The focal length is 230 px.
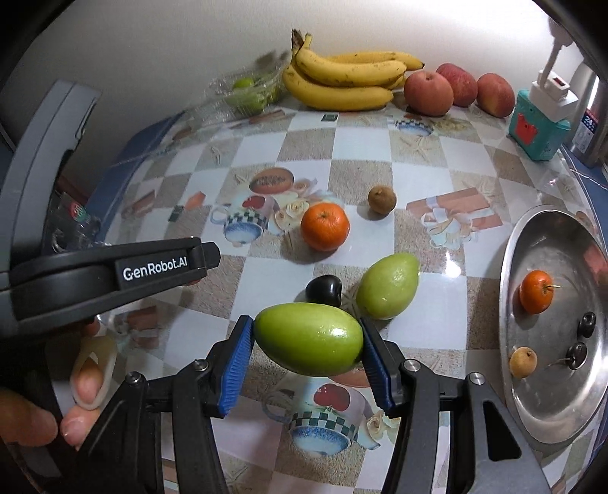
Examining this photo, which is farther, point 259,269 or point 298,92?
point 298,92

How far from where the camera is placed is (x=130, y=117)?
45.2 centimetres

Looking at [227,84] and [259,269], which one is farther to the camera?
[227,84]

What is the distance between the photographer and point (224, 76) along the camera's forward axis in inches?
14.07

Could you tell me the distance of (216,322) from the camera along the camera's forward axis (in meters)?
0.20

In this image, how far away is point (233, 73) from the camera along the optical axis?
35.2 centimetres

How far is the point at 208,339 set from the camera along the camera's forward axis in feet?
0.63

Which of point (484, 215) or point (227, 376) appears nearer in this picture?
point (227, 376)

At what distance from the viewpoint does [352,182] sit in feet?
0.73

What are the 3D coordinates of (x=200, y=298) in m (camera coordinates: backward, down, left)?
(-0.210, 0.036, 0.099)

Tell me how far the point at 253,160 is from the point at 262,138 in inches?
1.80

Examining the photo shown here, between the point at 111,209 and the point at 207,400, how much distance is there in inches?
18.42

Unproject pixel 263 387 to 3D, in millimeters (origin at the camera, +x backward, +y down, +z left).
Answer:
(-163, 99, 31)

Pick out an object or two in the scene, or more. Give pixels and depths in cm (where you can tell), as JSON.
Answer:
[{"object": "teal box", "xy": [536, 129]}, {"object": "dark plum", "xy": [324, 291], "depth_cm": 16.5}, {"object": "green mango", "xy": [308, 339], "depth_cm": 9.8}, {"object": "steel bowl", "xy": [547, 399]}, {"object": "small brown fruit", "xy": [381, 198], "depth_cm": 18.5}]

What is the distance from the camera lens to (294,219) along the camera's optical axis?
221 mm

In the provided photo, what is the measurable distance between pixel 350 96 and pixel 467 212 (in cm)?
21.4

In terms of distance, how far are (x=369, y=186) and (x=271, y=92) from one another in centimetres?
24.3

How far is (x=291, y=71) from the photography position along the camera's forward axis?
0.879 feet
